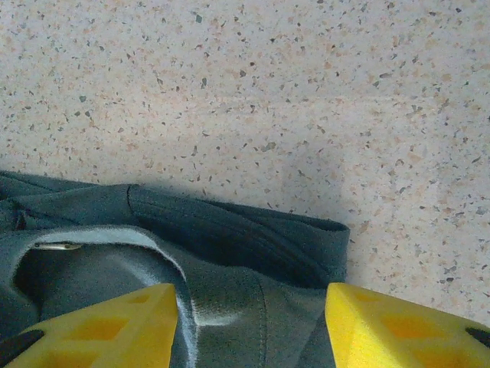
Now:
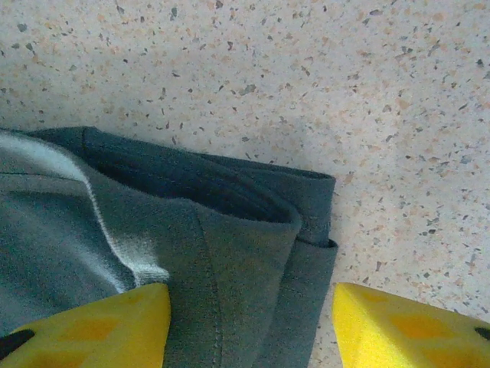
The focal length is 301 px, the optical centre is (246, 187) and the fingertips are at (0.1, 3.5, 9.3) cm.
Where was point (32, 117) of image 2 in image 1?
[88, 171]
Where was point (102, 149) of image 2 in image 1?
[144, 204]
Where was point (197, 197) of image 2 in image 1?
[224, 245]
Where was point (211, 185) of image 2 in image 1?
[236, 234]
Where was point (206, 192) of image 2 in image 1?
[231, 240]
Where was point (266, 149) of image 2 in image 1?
[286, 199]
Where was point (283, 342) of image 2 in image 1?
out of view
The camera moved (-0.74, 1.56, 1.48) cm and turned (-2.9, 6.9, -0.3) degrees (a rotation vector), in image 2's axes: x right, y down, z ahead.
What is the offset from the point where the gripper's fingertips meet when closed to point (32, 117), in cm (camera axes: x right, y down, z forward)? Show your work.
In image 1: (88, 171)
Lens distortion: small
Corrected for the turn = (88, 171) rotated by (2.9, -6.9, 0.3) degrees = (38, 153)
Parallax in y = 153 − 117 = 36 px
Pixels from centre = 153 − 187 = -34 px
Depth = (focal length × move down − pixels from centre × move ahead) ÷ parallax = (301 × 1.56 − (-34) × 1.48) ÷ 36 = (469.56 − (-50.32)) ÷ 36 = 519.88 ÷ 36 = 14.4 cm
Right of the camera ≈ -10.4 cm
Down from the camera ≈ -3.4 cm
From the fingertips = (right, down, depth) − fingertips = (-10.4, -3.4, 14.4) − (0.1, 3.5, 9.3) = (-10.5, -6.9, 5.1) cm
Is that point where the fingertips would close? no
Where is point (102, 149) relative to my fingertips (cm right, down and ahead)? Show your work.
In image 1: (144, 204)
Lens distortion: small
Corrected for the turn = (144, 204) rotated by (2.9, -6.9, 0.3) degrees = (102, 189)
Parallax in y = 189 − 149 = 40 px
Pixels from centre = 189 − 187 = 2 px
Depth = (focal length × move down − pixels from centre × move ahead) ÷ parallax = (301 × 1.56 − 2 × 1.48) ÷ 40 = (469.56 − 2.96) ÷ 40 = 466.6 ÷ 40 = 11.7 cm
Right of the camera = (x − centre x) × depth ÷ focal length = (102 − 246) × 11.7 ÷ 301 = -5.6 cm
Down from the camera = (y − centre y) × depth ÷ focal length = (149 − 187) × 11.7 ÷ 301 = -1.5 cm
From the fingertips = (right, down, depth) − fingertips = (-5.6, -1.5, 11.7) − (0.1, 3.5, 9.3) = (-5.7, -5.0, 2.4) cm
Is that point where the fingertips would close? no
